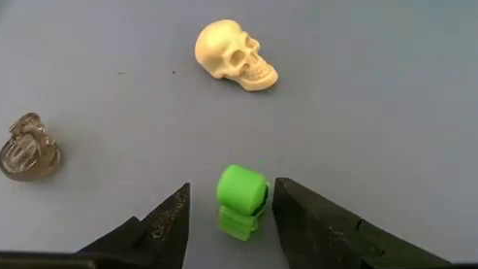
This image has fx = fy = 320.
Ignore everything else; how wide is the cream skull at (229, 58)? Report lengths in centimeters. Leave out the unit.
2.0
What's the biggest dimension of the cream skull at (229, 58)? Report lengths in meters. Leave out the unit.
0.033
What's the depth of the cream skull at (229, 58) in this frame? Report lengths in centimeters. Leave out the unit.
11.7
